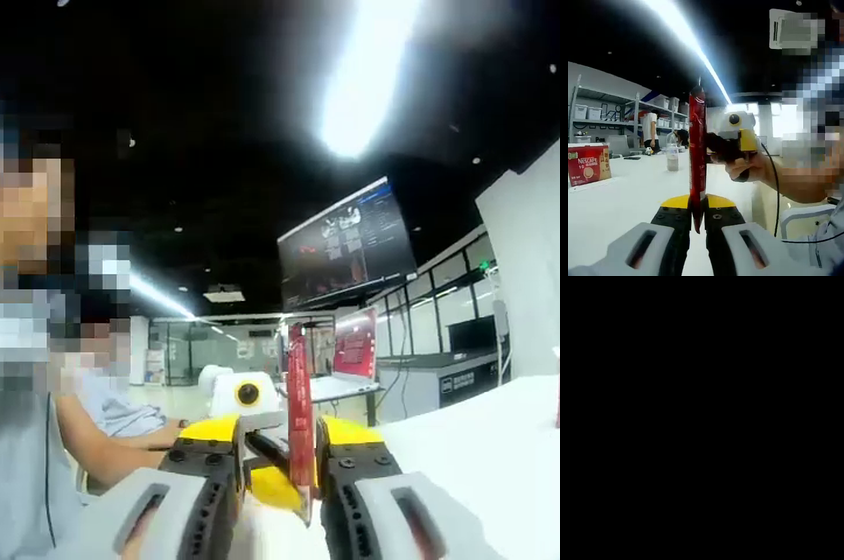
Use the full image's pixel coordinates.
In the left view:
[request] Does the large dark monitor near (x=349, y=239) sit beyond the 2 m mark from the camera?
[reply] No.
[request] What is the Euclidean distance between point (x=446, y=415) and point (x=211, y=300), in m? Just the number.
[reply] 5.06
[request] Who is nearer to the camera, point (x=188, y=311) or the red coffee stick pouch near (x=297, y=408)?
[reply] red coffee stick pouch near (x=297, y=408)
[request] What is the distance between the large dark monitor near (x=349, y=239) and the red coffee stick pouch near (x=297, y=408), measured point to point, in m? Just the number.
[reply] 0.75
